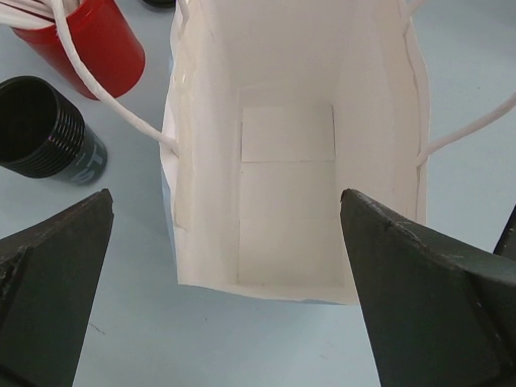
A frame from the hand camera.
### From the camera's angle, does the handle at (424, 154) head right if it's pushed away from the red cup at (109, 50)?
Yes.

### Scanning the image from left to right, is the red cup at (109, 50) passed before the handle at (424, 154)?
Yes.

